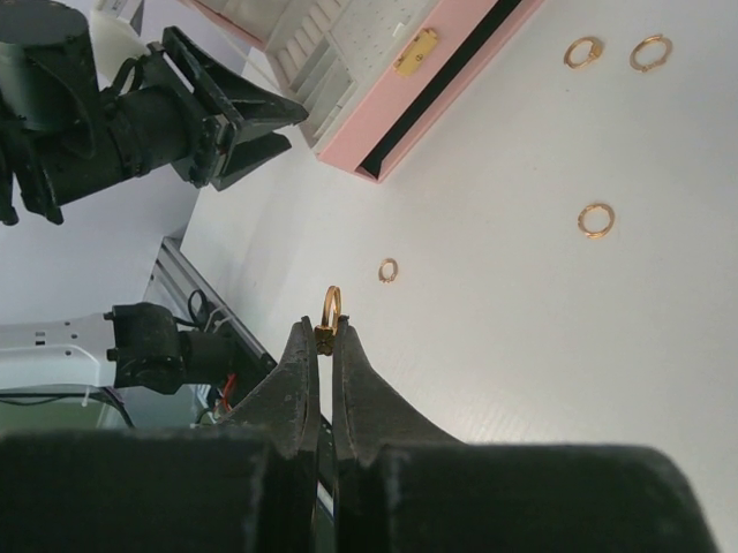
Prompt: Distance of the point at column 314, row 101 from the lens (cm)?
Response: 44.0 centimeters

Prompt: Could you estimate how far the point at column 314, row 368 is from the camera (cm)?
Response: 10.8 centimeters

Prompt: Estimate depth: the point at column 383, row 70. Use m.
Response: 0.382 meters

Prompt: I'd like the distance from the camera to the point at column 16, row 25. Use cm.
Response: 24.8 centimeters

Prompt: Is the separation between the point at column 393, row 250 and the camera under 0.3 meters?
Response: no

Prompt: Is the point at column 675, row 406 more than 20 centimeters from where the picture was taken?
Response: yes

